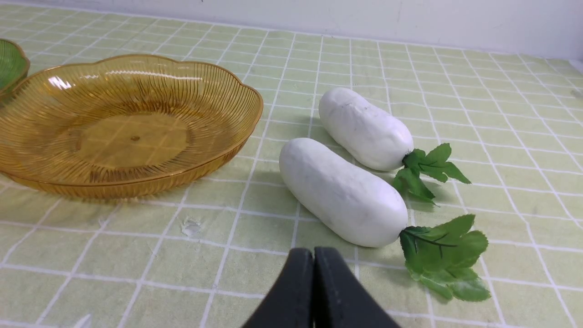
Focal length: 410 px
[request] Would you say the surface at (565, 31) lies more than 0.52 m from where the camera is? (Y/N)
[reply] Y
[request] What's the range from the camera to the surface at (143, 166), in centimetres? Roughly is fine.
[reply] The camera is 38 cm from the surface at (143, 166).
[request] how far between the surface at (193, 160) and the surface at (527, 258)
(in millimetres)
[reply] They're about 296 mm apart.
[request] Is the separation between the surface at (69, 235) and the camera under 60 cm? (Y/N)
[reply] Y
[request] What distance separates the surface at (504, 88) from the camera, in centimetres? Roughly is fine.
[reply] Approximately 59 cm.
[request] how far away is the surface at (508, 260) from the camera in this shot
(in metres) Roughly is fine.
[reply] 0.32 m or so.
